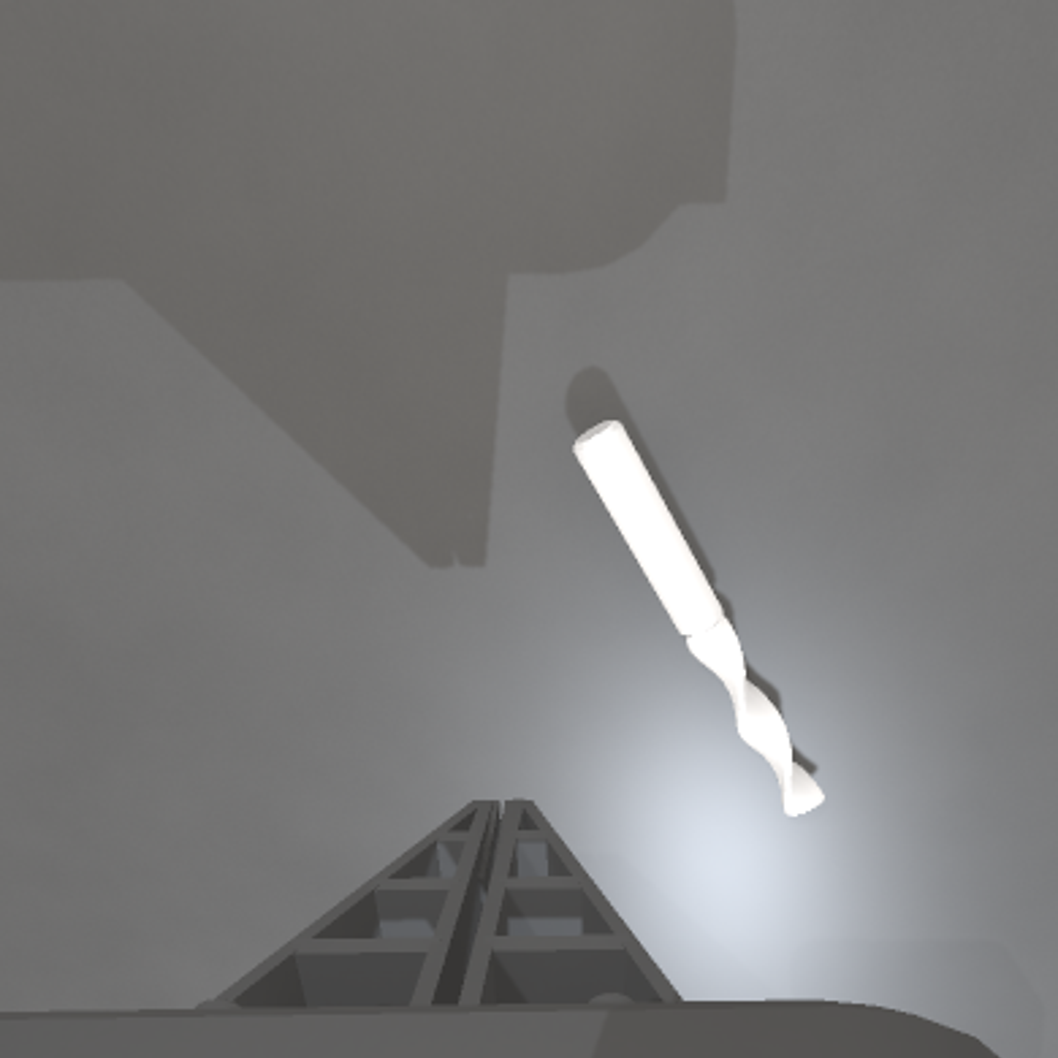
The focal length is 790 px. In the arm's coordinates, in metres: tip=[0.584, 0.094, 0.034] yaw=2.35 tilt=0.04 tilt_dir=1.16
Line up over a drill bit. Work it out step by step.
Drill bit: pixel (690, 598)
Where the gripper would land: (519, 707)
Gap right in the image ≈ 0.031 m
Gap up in the image ≈ 0.027 m
Image right, in the arm's axes = (cos(yaw), sin(yaw)) = (cos(2.35), sin(2.35)) = (-0.703, 0.711)
Image up, in the arm's axes = (-sin(yaw), cos(yaw)) = (-0.711, -0.703)
Move = gap right × image right + gap up × image up = 0.031 × (-0.703, 0.711) + 0.027 × (-0.711, -0.703) = (-0.041, 0.003) m
Goal = tip + move = (0.584, 0.094) + (-0.041, 0.003) = (0.543, 0.097) m
Distance to move = √((-0.041)² + 0.003²) = 0.041 m
Lined up before the move (within 0.02 m)? 0.041 ≥ 0.02, so no
